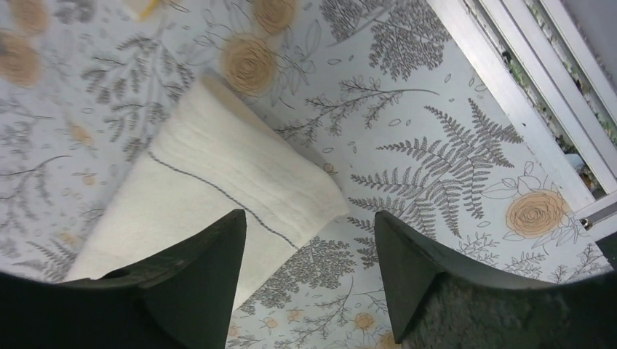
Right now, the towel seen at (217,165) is 11.9 cm from the gripper tips.
